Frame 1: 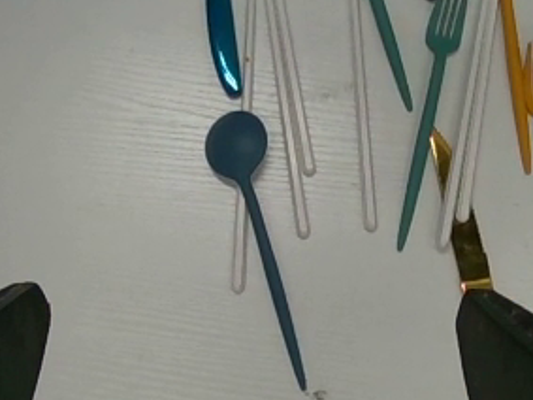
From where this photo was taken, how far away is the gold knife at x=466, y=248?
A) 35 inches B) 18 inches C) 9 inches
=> B
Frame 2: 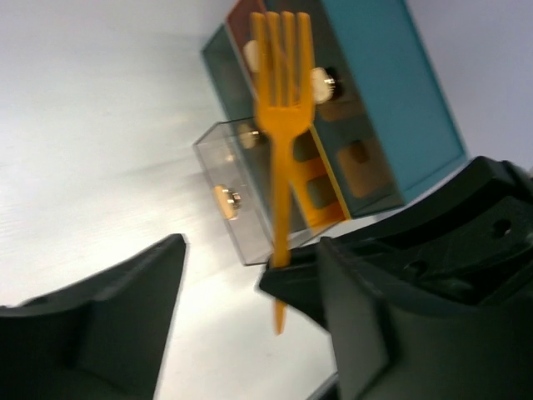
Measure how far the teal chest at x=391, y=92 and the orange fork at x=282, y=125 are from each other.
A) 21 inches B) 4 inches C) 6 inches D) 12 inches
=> D
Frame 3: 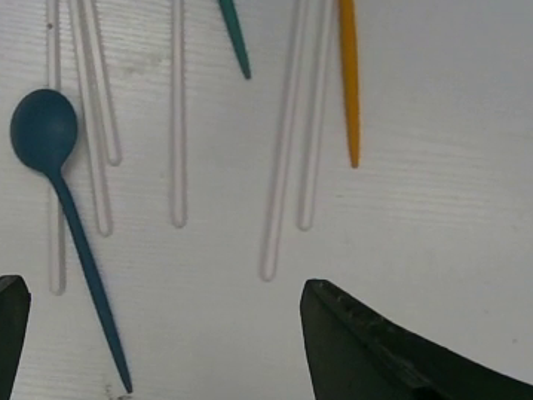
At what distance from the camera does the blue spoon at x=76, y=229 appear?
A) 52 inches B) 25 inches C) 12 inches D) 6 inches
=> C
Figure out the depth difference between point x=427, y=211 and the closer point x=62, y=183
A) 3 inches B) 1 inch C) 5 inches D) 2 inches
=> D
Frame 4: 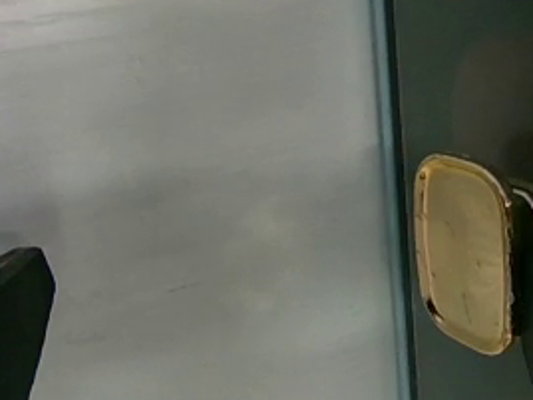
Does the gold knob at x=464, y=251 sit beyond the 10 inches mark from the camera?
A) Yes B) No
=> B
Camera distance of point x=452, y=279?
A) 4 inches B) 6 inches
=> B
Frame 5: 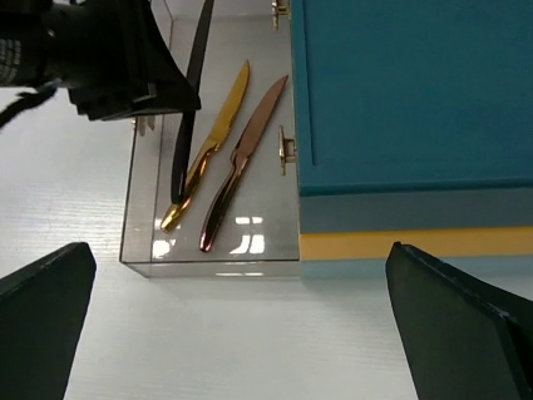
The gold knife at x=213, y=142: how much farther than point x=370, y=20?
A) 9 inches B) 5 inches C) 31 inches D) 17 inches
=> A
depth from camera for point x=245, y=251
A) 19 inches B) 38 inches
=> A
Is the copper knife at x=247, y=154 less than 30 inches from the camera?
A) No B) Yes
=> B
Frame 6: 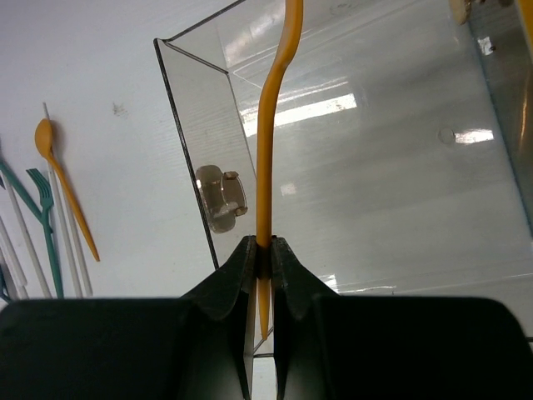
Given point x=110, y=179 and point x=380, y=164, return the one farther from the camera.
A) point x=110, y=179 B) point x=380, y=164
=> A
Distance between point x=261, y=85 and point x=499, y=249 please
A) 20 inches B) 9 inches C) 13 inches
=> B
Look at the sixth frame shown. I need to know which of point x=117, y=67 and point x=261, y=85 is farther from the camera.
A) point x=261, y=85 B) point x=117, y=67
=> B
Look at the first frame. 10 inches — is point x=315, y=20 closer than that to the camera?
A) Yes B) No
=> B
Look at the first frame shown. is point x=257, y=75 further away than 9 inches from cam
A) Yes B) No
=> A
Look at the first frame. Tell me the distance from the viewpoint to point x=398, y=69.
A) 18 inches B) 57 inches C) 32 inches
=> A
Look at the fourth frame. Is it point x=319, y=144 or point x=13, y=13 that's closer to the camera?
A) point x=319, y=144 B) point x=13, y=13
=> B
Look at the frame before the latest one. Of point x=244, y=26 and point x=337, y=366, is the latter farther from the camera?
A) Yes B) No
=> B
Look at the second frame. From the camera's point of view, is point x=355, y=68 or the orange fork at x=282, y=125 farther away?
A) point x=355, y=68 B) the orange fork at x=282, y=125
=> A
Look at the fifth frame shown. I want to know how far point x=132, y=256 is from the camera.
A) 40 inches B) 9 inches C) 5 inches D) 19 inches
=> D
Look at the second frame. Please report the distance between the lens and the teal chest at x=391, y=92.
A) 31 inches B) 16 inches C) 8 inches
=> B
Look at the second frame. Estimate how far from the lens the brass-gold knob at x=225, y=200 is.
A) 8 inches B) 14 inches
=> B
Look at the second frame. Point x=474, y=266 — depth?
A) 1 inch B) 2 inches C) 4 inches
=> C
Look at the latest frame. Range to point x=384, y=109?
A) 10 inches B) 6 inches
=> A
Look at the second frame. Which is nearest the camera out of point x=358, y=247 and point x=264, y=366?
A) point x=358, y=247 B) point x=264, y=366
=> A
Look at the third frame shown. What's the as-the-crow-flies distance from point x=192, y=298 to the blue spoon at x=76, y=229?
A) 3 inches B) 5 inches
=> A
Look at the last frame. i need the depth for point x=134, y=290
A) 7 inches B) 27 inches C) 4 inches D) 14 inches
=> D
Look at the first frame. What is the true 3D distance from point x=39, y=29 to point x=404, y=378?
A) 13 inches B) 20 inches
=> A
